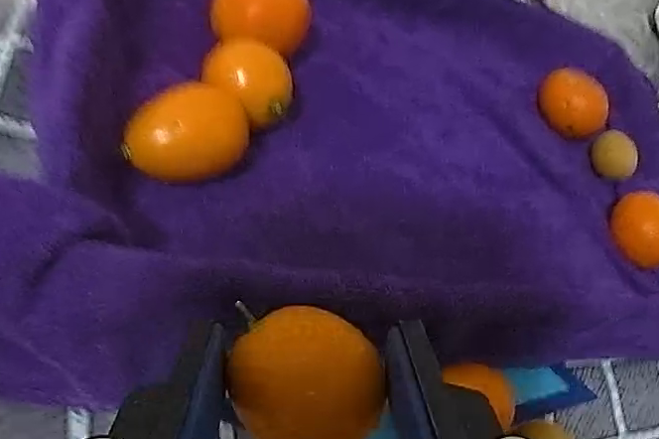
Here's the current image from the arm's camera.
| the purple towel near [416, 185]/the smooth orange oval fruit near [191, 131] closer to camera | The smooth orange oval fruit |
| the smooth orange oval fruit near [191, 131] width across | 4 centimetres |
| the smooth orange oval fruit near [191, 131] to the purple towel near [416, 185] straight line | 10 centimetres |
